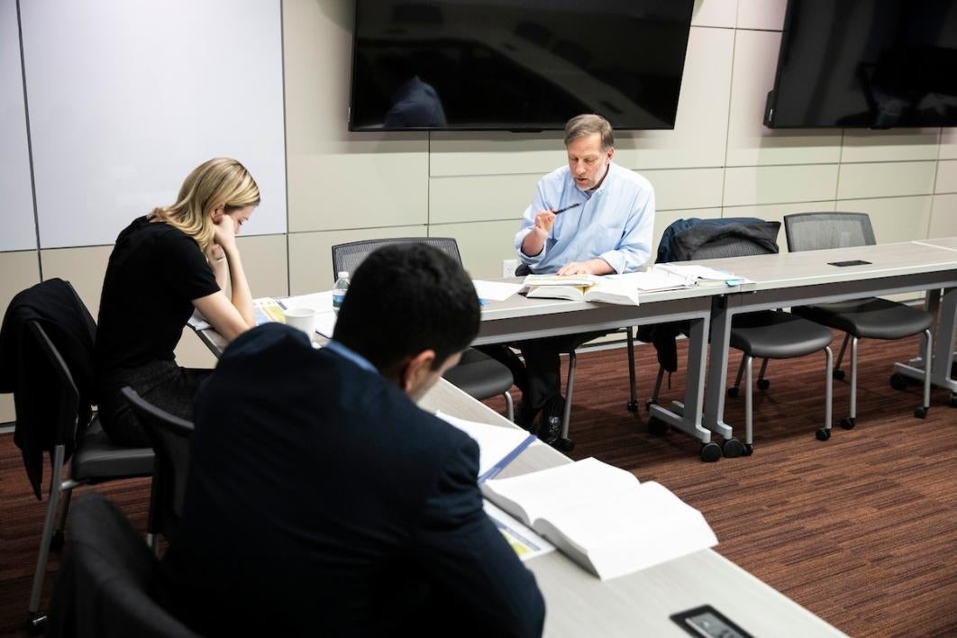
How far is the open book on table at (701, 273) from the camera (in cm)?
384.4
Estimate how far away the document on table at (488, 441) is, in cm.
207.4
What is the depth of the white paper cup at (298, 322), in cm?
290.8
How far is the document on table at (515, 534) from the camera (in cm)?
170.3
